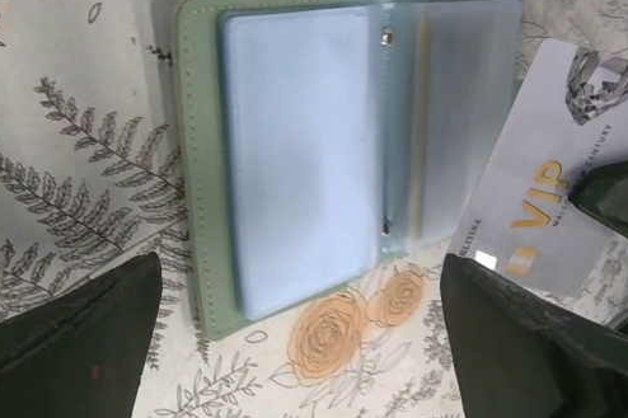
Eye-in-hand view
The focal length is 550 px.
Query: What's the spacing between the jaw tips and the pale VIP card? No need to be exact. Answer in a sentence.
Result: The pale VIP card is 10 cm away.
